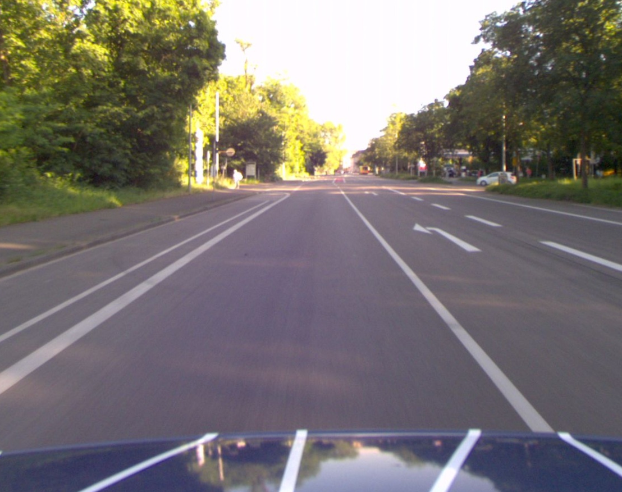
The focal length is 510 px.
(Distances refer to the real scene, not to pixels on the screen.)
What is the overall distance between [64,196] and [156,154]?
37.3ft

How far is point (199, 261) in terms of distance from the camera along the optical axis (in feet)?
32.5

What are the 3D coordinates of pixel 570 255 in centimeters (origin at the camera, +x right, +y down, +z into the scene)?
(464, 12, 940)

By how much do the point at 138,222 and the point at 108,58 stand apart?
14.2 meters

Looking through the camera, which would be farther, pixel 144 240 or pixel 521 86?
pixel 521 86

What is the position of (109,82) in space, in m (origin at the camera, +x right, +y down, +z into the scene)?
(-10.41, -8.42, 25.10)

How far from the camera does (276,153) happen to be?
213 ft

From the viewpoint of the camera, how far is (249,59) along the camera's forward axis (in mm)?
68720

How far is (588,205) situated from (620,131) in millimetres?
3481

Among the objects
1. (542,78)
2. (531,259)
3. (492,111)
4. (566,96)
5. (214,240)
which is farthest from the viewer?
(492,111)

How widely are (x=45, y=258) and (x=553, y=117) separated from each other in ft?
82.5

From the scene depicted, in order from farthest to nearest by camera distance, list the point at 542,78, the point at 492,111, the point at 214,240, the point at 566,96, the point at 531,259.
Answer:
the point at 492,111 > the point at 542,78 > the point at 566,96 > the point at 214,240 > the point at 531,259

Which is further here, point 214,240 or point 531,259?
point 214,240

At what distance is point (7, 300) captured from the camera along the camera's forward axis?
288 inches

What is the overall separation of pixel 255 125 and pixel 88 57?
127 feet

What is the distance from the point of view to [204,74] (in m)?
24.4

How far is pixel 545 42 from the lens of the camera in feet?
79.6

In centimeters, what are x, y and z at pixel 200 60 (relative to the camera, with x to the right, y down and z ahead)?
(-550, -909, 2394)

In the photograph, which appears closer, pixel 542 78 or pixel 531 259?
pixel 531 259

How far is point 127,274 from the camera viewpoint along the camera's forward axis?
8.83 meters

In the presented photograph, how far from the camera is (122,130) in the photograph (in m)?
26.3

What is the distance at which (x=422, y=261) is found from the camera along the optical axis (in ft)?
30.1

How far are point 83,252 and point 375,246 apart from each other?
20.8 ft
